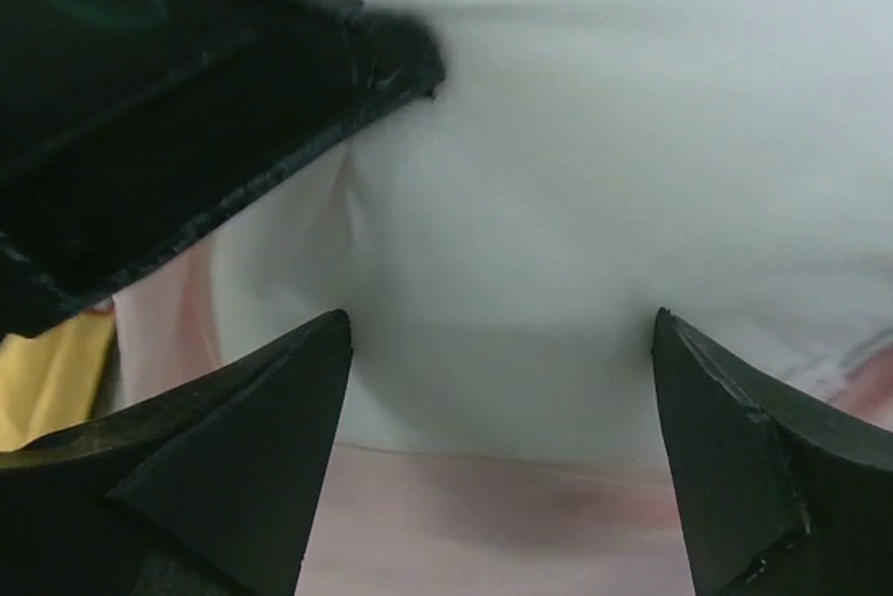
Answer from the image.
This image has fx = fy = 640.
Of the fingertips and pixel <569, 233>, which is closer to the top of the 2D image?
pixel <569, 233>
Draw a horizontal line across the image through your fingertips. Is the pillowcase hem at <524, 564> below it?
yes
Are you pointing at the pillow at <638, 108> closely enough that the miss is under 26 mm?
no
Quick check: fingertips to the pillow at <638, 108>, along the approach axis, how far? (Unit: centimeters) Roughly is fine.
3 cm
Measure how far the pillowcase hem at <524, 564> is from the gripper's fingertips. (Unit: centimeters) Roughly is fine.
7 cm
